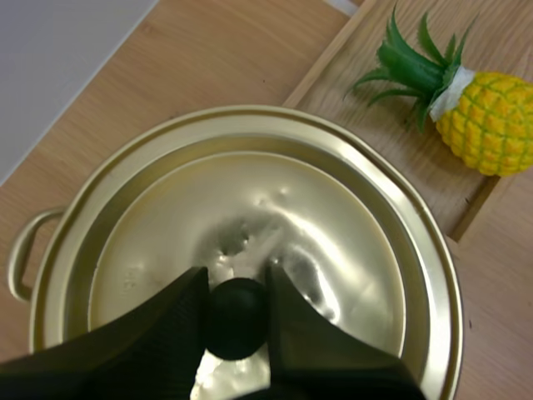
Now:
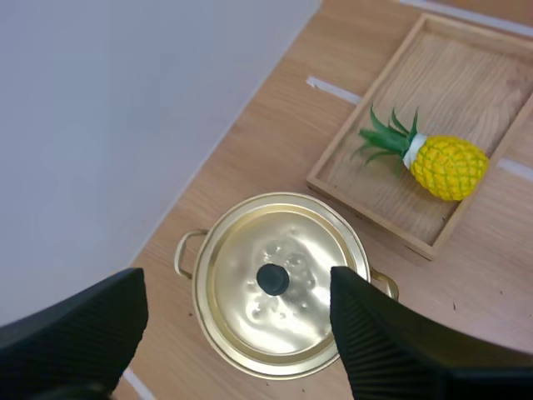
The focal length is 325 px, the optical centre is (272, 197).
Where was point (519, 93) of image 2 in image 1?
out of view
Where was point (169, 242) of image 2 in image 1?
[22, 216]
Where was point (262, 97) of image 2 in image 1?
out of view
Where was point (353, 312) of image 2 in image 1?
on the gripper
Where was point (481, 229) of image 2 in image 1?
[510, 216]
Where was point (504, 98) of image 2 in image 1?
out of view
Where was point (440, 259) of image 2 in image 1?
[455, 257]
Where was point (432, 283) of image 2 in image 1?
hidden
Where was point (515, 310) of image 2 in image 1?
out of view
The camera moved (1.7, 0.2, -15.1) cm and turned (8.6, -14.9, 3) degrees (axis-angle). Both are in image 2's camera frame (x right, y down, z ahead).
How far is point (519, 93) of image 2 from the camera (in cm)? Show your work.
Same point in image 1: out of view, so can't triangulate
Depth ≈ 35.3 cm
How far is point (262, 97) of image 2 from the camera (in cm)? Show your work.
Same point in image 1: out of view, so can't triangulate
Depth ≈ 46.0 cm
